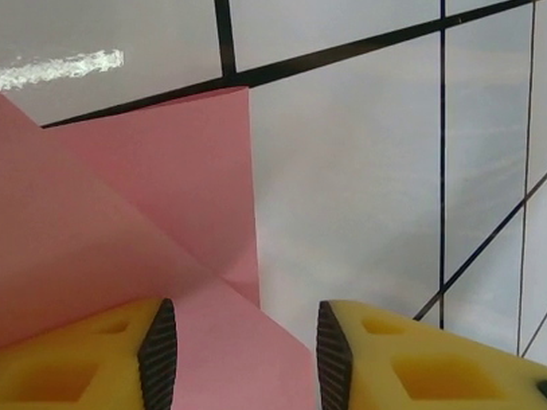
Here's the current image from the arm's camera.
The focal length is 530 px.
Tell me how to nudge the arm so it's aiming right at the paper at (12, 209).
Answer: Left: 1.3 inches and up: 1.1 inches.
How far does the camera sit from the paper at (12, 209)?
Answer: Approximately 3.0 inches.
